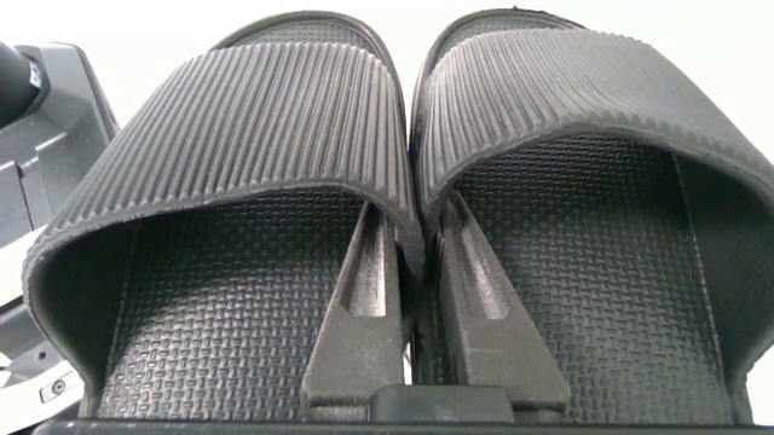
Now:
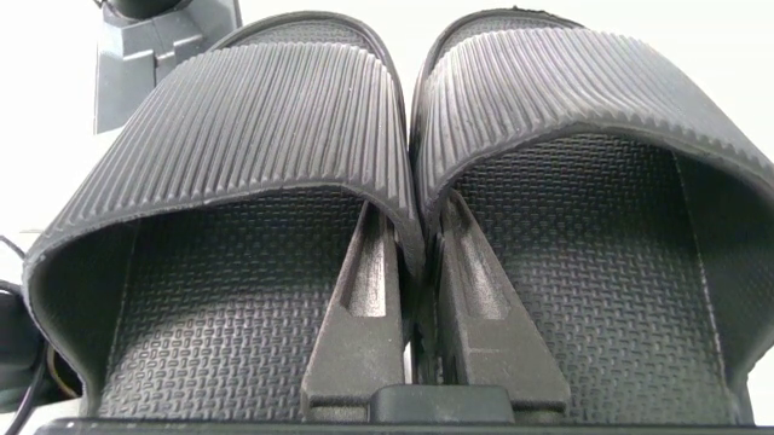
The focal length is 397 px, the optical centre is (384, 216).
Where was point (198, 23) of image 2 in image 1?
[59, 124]
